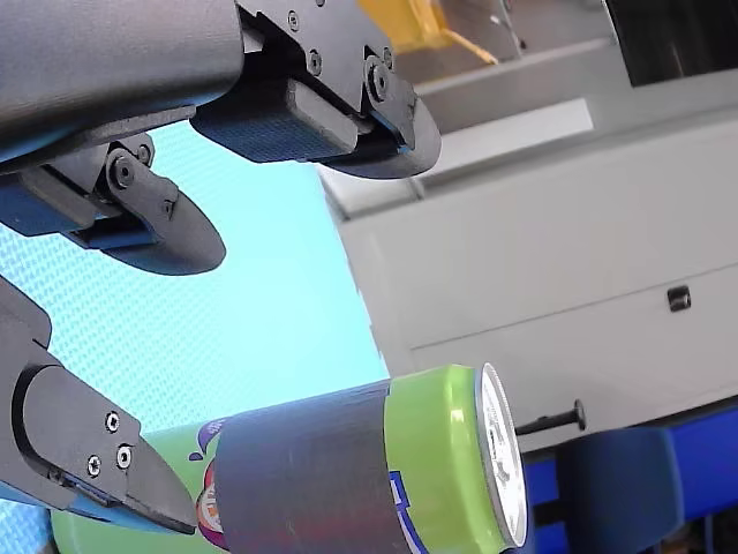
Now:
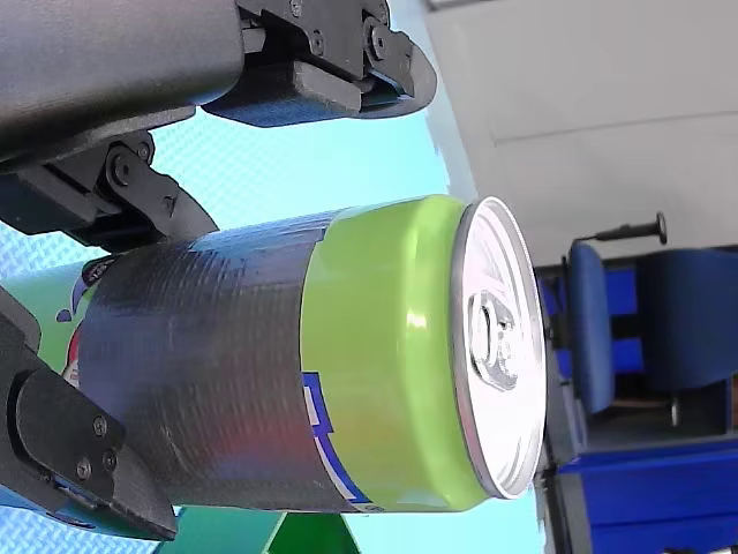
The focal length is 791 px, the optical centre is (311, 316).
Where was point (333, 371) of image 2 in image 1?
[410, 469]
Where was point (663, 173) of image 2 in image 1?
[580, 361]
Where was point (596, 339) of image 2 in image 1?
hidden
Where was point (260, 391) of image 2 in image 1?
[359, 487]
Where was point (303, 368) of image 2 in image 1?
[390, 469]
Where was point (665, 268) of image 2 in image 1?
[587, 450]
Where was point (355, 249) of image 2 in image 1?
[413, 397]
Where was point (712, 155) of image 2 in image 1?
[629, 335]
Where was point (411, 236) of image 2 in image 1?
[447, 386]
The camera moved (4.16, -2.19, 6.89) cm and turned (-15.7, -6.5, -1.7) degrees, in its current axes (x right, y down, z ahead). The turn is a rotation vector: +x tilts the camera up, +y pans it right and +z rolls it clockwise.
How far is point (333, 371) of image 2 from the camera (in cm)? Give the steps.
Same point in image 1: (410, 469)
Lens distortion: small
Without the rotation = (410, 469) rotated by (15.7, 6.5, 1.7) degrees = (500, 255)
Parallax in x = 500 - 333 = 167 px
Pixels from centre = 500 - 311 = 189 px
Depth = (focal length · move right - pixels from centre · move ahead) / parallax = (791 · 4.16 - 189 · 6.89) / 167 = (3290.56 - 1302.21) / 167 = 1988.35 / 167 = 11.9 cm
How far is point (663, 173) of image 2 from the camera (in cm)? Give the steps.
Same point in image 1: (580, 361)
Lens distortion: too large to triangulate
Depth by eye ≈ 225.3 cm
